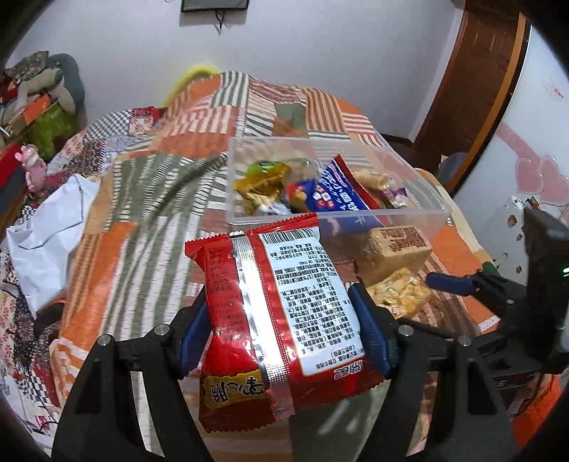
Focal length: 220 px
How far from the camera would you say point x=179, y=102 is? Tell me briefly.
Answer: Measured from the camera, point x=179, y=102 is 58.8 cm away.
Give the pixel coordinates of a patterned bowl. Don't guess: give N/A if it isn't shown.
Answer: N/A
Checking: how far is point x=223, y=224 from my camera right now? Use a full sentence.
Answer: Seen from the camera, point x=223, y=224 lies at a depth of 25.4 cm.
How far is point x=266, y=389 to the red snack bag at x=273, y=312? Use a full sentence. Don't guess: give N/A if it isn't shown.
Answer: In the real scene, point x=266, y=389 and the red snack bag at x=273, y=312 are separated by 3.5 cm, point to point.
